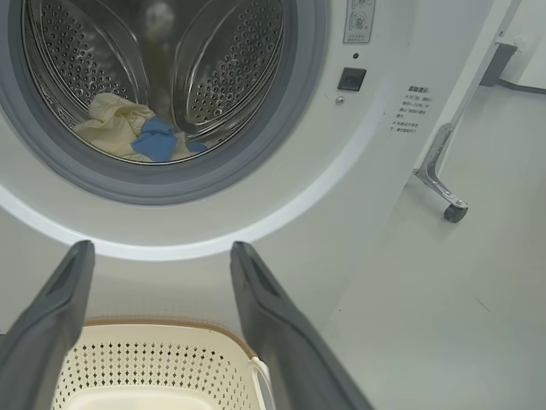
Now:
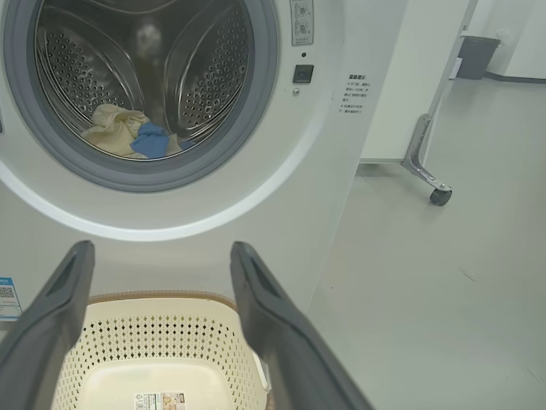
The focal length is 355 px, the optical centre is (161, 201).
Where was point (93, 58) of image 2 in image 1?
[94, 36]
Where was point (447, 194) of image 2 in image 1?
[463, 211]
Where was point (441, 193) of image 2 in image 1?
[456, 210]
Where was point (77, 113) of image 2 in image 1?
[73, 98]
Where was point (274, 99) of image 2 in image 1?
[313, 106]
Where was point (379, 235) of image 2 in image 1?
[391, 252]
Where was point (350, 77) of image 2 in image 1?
[410, 88]
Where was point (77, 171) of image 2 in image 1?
[66, 175]
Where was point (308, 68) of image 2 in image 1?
[359, 73]
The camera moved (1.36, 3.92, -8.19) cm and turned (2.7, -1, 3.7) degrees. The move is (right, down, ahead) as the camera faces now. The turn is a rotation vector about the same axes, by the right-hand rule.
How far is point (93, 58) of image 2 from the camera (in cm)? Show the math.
In image 1: (94, 36)
Lens distortion: small
Without the rotation = (94, 36) rotated by (-2.7, 1, -3.7) degrees = (92, 61)
Parallax in y = 61 - 58 = 3 px, too small to triangulate
Estimated depth ~ 69.6 cm
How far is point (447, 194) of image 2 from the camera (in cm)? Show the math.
In image 1: (463, 211)
Lens distortion: too large to triangulate
Estimated depth ~ 107.7 cm
